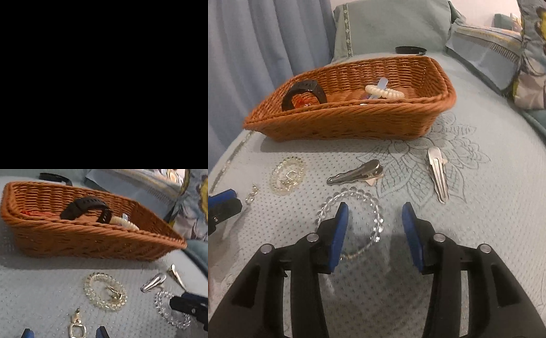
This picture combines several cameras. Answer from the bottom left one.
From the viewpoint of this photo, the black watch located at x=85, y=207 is 0.20 meters away.
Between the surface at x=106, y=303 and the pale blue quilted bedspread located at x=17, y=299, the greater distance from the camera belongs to the surface at x=106, y=303.
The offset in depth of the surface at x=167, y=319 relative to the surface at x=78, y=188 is -0.14 meters.
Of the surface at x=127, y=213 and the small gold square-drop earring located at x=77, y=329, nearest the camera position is the small gold square-drop earring located at x=77, y=329.
